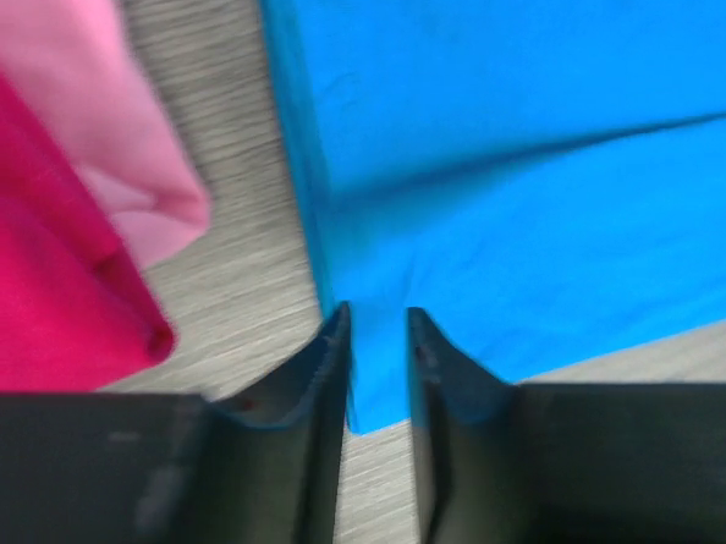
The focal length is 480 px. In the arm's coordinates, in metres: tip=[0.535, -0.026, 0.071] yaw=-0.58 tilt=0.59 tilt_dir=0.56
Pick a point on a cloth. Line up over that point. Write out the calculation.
Cloth: pixel (66, 58)
Where the gripper would land: (350, 260)
Gap right in the picture ≈ -0.081 m
Gap up in the picture ≈ 0.074 m
Picture right, in the arm's axes = (cos(yaw), sin(yaw)) = (cos(-0.58), sin(-0.58)) = (0.836, -0.548)
Picture up, in the arm's axes = (-sin(yaw), cos(yaw)) = (0.548, 0.836)
Move = gap right × picture right + gap up × picture up = -0.081 × (0.836, -0.548) + 0.074 × (0.548, 0.836) = (-0.027, 0.106) m
Target = tip + move = (0.535, -0.026) + (-0.027, 0.106) = (0.508, 0.080) m
Length of the move = √((-0.027)² + 0.106²) = 0.109 m
Lined up already (within 0.02 m)? 0.109 ≥ 0.02, so no
